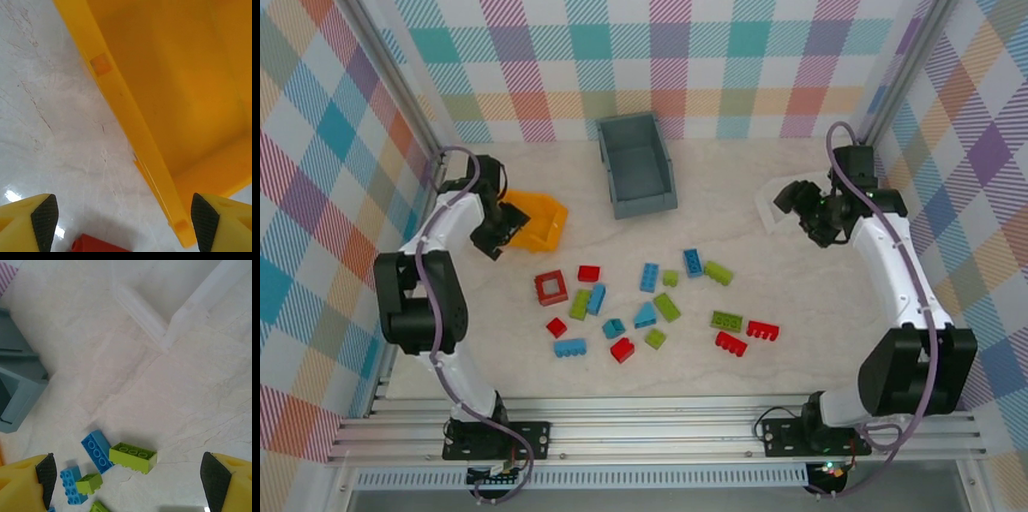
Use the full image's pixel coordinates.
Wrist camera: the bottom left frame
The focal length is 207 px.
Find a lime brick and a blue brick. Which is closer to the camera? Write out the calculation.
Lime brick: at (133, 457), depth ≈ 28.4 cm
Blue brick: at (97, 450), depth ≈ 33.3 cm
Compare the depths: 28.4 < 33.3
Answer: lime brick
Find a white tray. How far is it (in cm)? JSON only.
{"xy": [195, 305], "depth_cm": 18.5}
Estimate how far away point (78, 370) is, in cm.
36.4
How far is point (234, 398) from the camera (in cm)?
24.4
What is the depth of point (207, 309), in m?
0.247
